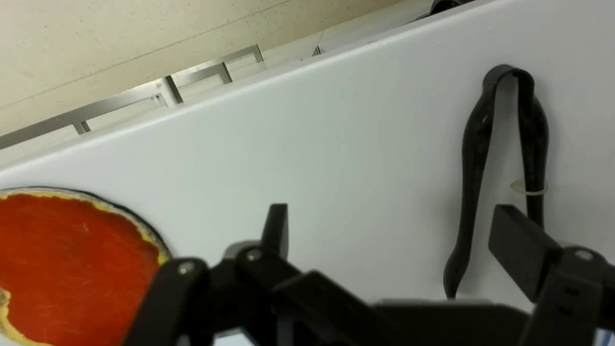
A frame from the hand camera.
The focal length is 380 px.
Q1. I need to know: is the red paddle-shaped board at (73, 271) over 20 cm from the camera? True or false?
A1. True.

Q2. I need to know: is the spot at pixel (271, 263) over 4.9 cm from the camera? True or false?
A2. True.

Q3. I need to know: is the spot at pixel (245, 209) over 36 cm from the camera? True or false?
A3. False.

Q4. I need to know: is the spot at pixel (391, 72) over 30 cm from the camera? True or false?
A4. False.

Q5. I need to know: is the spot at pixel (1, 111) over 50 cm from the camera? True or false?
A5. True.

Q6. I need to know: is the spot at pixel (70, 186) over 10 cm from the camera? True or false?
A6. True.

